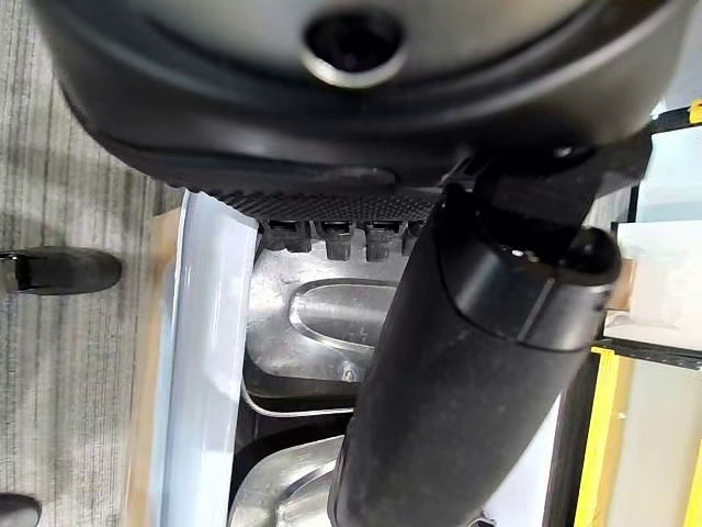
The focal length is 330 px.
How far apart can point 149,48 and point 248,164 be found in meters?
0.018

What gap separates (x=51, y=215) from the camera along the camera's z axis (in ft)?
1.507

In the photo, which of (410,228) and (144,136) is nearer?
(144,136)

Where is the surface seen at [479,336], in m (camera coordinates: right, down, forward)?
(0.020, 0.011, 0.060)

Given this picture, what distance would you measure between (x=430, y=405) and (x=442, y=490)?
24 millimetres

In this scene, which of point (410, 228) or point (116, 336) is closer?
point (410, 228)

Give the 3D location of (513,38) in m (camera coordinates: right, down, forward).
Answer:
(0.017, -0.028, 0.039)

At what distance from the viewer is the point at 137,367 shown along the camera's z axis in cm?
54.7

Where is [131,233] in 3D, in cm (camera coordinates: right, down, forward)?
(-36.7, -6.8, 51.6)

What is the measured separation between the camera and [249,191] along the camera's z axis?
0.216ft

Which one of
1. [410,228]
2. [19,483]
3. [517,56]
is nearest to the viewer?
[517,56]

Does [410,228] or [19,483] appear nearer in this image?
[410,228]

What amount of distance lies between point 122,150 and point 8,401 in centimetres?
65.0

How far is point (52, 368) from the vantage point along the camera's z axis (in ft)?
1.586

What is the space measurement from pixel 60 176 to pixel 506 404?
2.053 ft

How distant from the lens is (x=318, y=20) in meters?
0.037

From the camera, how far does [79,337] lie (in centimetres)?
49.8

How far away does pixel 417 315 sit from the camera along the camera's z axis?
0.221 ft

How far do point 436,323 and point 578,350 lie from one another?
0.084 ft

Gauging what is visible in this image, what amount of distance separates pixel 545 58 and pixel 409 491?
8.6 centimetres

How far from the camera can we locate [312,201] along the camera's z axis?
3.23 inches

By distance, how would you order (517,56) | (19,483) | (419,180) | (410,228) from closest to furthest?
(517,56) < (419,180) < (410,228) < (19,483)

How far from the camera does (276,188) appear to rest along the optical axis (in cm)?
6.3
